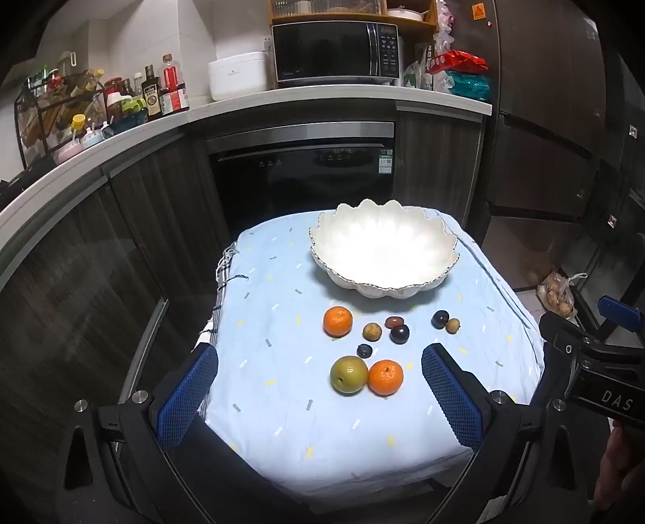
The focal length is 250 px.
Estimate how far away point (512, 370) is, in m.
0.272
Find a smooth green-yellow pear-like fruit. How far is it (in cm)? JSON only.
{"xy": [349, 374], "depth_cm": 27.7}
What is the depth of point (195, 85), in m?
0.643
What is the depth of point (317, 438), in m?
0.251
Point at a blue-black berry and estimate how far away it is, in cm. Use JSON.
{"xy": [365, 351], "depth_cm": 33.2}
